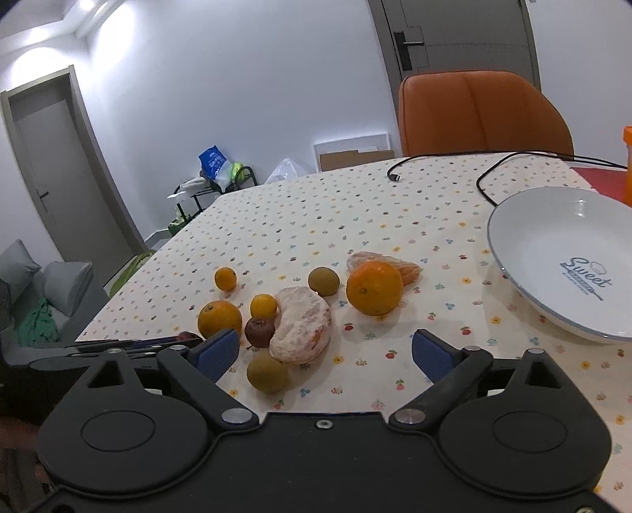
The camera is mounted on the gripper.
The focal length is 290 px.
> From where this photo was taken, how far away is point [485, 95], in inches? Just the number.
21
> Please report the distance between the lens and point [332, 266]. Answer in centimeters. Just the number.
29
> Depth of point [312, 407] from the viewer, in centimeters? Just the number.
17
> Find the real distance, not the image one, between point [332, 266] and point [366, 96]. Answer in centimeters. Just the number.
151
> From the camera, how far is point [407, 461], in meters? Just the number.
0.04
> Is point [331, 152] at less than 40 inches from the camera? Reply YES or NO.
NO.
